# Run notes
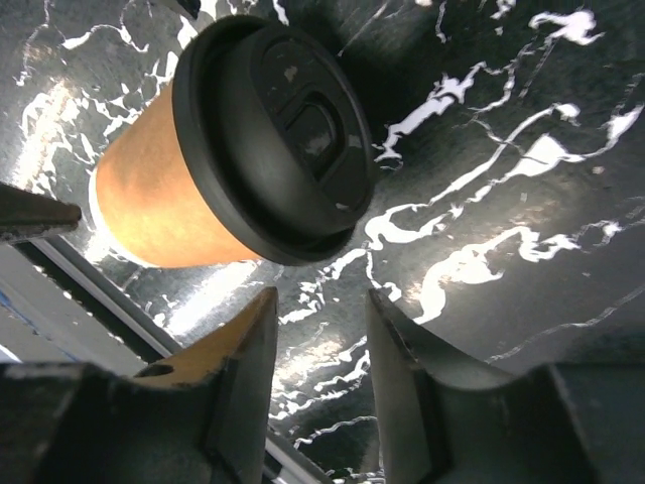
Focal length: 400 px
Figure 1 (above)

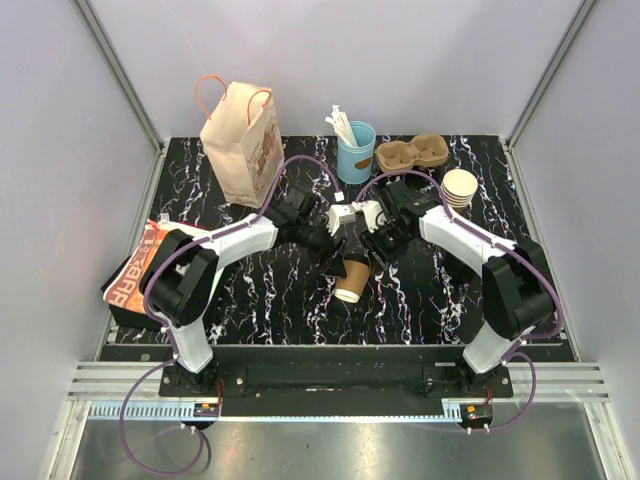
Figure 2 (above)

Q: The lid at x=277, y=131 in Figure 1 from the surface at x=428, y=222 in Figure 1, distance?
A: 10.8 cm.
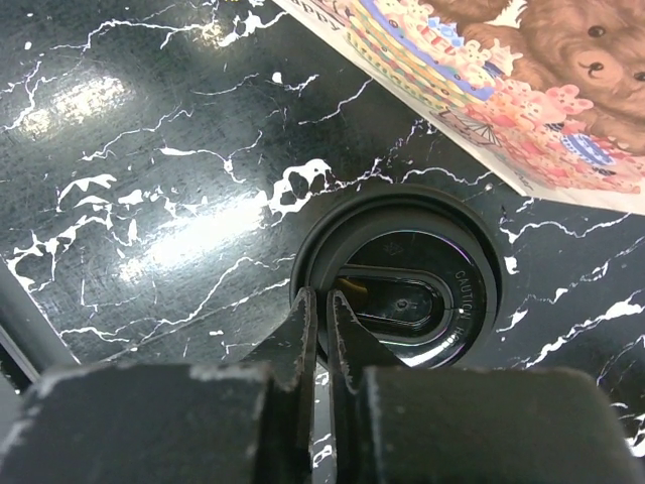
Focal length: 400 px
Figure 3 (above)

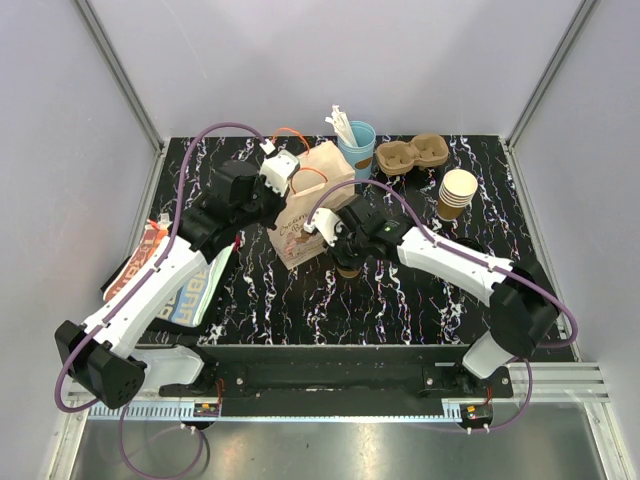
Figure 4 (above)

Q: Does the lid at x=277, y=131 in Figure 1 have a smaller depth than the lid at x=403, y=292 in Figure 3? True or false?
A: True.
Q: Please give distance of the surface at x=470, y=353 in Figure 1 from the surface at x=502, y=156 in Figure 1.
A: 11.2 cm.
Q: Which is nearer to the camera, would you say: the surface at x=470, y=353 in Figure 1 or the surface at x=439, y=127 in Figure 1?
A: The surface at x=439, y=127 in Figure 1.
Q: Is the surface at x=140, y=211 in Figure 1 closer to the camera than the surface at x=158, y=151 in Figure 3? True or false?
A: True.
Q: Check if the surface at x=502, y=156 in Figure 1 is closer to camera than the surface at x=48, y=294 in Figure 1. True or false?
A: True.
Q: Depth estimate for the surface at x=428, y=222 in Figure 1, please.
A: 19.2 cm.
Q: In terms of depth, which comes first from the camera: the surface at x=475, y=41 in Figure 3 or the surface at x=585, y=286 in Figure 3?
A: The surface at x=475, y=41 in Figure 3.
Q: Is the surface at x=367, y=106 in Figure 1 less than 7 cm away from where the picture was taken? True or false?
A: False.
